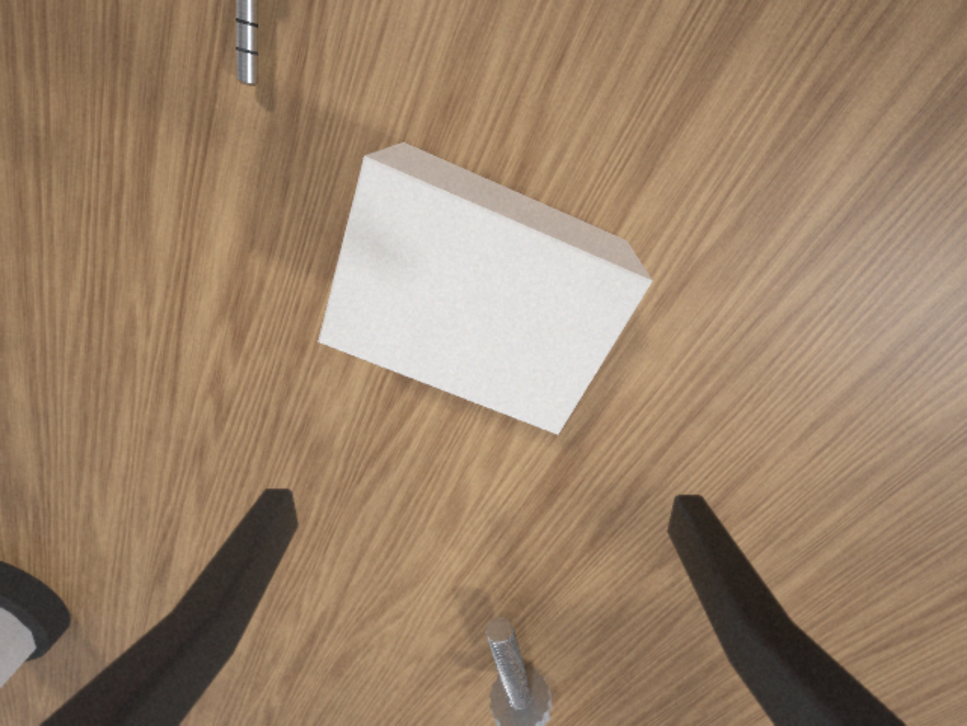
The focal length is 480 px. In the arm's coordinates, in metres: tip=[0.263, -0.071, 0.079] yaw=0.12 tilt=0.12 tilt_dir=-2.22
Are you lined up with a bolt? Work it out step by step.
Bolt: at (514, 681)
Where the gripper would land: (503, 345)
Error right in the picture ≈ 0.012 m
Error up in the picture ≈ -0.227 m
Picture right, in the arm's axes = (cos(yaw), sin(yaw)) = (cos(0.12), sin(0.12)) = (0.993, 0.120)
Picture up, in the arm's axes = (-sin(yaw), cos(yaw)) = (-0.120, 0.993)
Move = error right * picture right + error up * picture up = 0.012 * (0.993, 0.120) + (-0.227) * (-0.120, 0.993) = (0.039, -0.224) m
New position = tip + move = (0.263, -0.071) + (0.039, -0.224) = (0.302, -0.295) m
Length of the move = sqrt(0.039^2 + (-0.224)^2) = 0.227 m
Lined up (within 0.02 m)? 0.227 >= 0.02, so no
